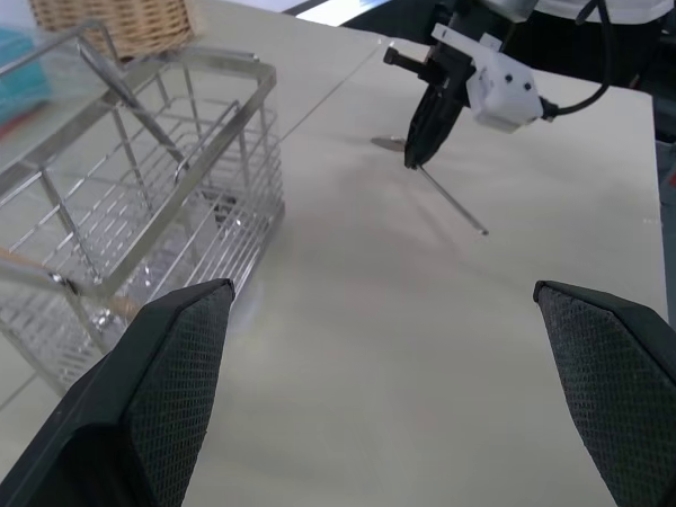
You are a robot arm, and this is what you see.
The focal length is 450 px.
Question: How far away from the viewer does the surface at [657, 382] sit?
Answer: 62 mm

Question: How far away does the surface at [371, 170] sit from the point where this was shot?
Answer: 439 mm

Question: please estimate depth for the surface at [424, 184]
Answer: 426 mm

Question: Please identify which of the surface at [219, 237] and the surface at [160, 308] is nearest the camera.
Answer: the surface at [160, 308]

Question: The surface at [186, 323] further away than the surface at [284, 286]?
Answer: no

